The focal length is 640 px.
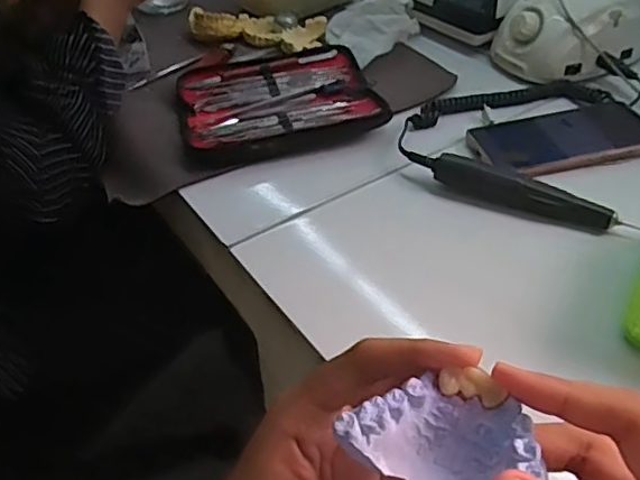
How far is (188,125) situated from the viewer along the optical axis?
0.627m

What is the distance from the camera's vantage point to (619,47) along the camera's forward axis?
67.2 centimetres

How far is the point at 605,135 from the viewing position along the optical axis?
573mm

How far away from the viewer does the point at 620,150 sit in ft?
1.840

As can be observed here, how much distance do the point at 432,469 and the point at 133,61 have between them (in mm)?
623

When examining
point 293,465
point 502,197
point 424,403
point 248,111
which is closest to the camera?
point 424,403

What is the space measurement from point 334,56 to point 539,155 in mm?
254

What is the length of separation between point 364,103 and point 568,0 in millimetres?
234

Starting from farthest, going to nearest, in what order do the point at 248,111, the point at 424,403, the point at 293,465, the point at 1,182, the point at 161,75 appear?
the point at 161,75, the point at 248,111, the point at 1,182, the point at 293,465, the point at 424,403

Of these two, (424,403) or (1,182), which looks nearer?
(424,403)

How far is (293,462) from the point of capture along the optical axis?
240 millimetres

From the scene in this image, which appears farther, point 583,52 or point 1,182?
point 583,52

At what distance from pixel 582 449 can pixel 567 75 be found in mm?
528

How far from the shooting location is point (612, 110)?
0.610m

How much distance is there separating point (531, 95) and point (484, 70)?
0.248ft

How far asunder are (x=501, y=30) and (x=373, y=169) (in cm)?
23.8

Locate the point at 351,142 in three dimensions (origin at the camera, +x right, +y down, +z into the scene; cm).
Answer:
(3.0, -9.2, 60.8)

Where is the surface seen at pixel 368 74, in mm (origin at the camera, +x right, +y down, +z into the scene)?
(52, -178, 690)

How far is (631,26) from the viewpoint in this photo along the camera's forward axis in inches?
26.19

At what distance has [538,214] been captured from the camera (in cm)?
50.6

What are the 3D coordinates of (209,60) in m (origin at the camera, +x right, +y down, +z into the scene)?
(-0.127, -0.206, 0.731)

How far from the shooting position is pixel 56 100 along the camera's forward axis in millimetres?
604

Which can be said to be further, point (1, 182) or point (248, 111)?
point (248, 111)
